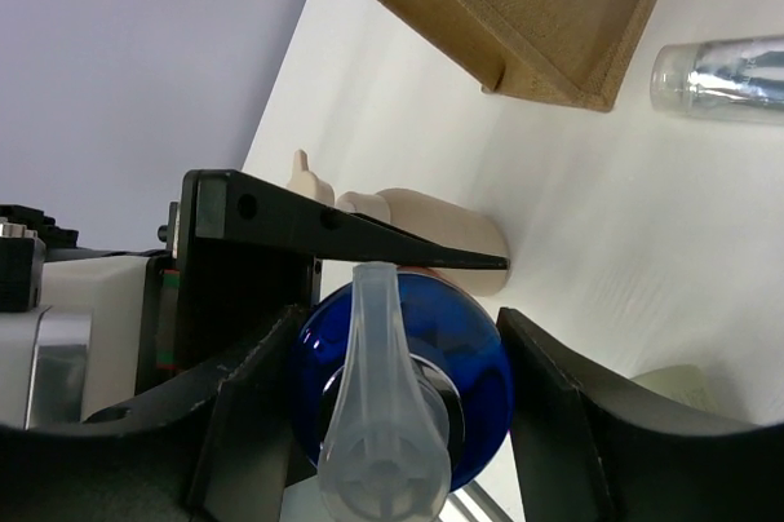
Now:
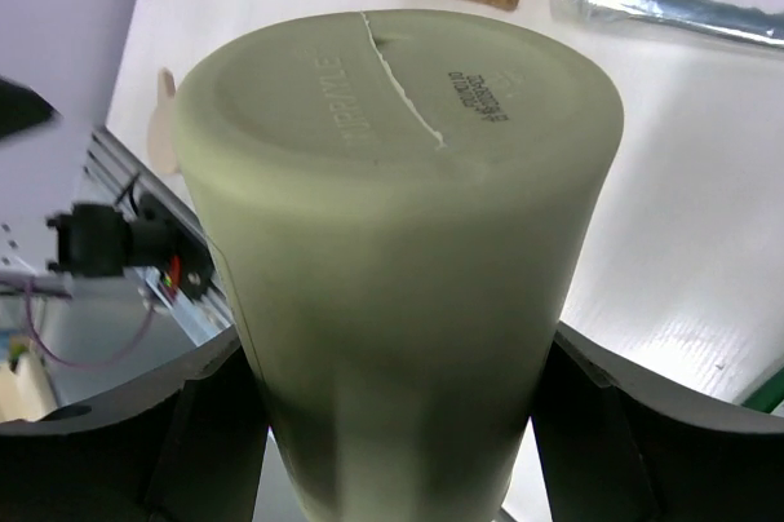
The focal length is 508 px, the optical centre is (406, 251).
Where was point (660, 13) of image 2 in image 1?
[765, 97]
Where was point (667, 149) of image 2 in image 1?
[781, 227]
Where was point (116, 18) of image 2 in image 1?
[247, 122]
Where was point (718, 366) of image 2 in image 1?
out of view
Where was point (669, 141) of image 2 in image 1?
[783, 220]
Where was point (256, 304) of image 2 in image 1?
moved
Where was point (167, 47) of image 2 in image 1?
[287, 143]
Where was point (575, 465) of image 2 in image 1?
on the gripper
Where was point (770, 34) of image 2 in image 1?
out of view
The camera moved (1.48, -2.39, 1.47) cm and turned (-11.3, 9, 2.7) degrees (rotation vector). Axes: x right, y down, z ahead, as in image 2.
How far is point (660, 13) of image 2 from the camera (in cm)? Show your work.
Same point in image 1: (765, 97)
Lens distortion: small
Without the rotation = (765, 97) rotated by (11.3, -9, -2.7) degrees = (670, -15)
Shift in y = -15 - 13 = -28 px
Pixels from centre = -15 - 251 = -266 px
Depth = (focal length * move down - pixels from centre * move ahead) / shift = (508 * (-2.39) - (-266) * 1.47) / (-28) = (-1214.12 - (-391.02)) / (-28) = -823.1 / (-28) = 29.4 cm
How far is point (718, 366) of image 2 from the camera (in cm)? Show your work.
Same point in image 1: out of view, so can't triangulate
Estimated depth ~ 31.0 cm
